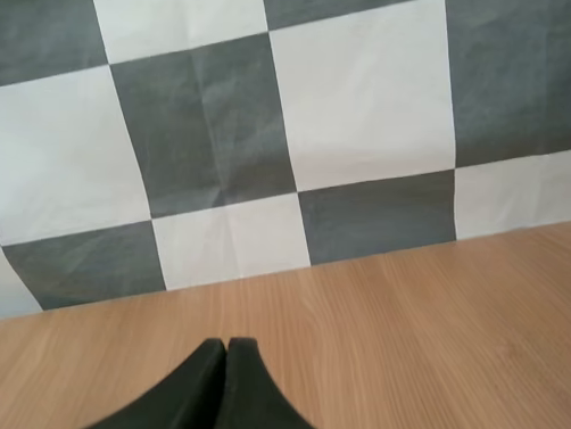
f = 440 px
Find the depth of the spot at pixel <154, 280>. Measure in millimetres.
469 millimetres

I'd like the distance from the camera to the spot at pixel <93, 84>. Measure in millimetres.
428 millimetres

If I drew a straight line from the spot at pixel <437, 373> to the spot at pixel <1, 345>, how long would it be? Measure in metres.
0.405 metres

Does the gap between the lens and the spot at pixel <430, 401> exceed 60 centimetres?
Nope

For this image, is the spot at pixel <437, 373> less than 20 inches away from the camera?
Yep

